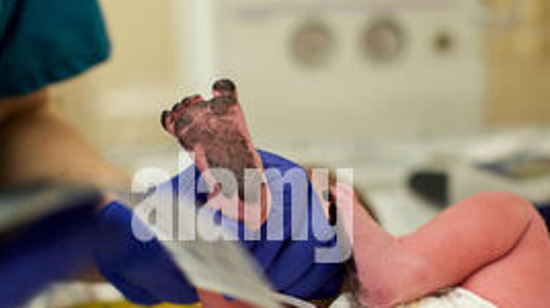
What's the depth to the blue surgical glove located at column 269, row 253 in mm? -> Approximately 848 millimeters
